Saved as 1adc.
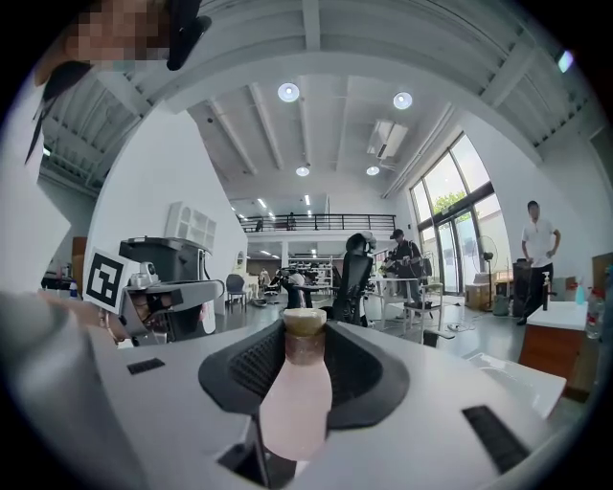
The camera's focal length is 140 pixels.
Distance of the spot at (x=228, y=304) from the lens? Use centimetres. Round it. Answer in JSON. {"result_cm": 318}
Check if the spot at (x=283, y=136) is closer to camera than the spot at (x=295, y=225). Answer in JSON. {"result": true}
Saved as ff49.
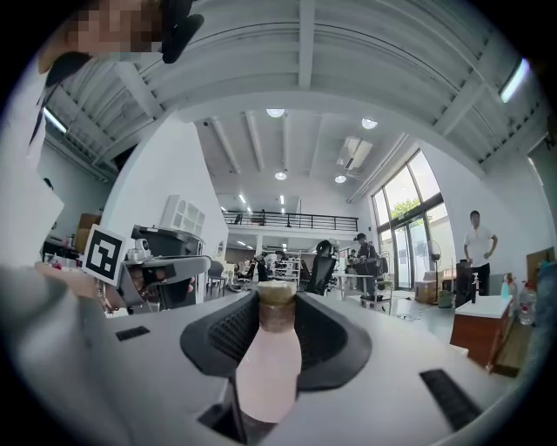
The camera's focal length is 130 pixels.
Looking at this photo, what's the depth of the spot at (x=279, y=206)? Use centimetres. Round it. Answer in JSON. {"result_cm": 803}
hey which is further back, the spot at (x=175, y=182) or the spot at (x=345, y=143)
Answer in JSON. {"result": "spot at (x=345, y=143)"}
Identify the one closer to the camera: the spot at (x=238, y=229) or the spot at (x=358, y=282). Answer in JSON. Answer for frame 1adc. {"result": "spot at (x=358, y=282)"}
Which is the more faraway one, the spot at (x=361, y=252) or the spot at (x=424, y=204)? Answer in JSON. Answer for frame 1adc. {"result": "spot at (x=424, y=204)"}
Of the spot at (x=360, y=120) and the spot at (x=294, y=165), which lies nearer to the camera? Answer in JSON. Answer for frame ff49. {"result": "spot at (x=360, y=120)"}
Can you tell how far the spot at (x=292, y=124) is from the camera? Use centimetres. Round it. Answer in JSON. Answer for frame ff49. {"result_cm": 450}
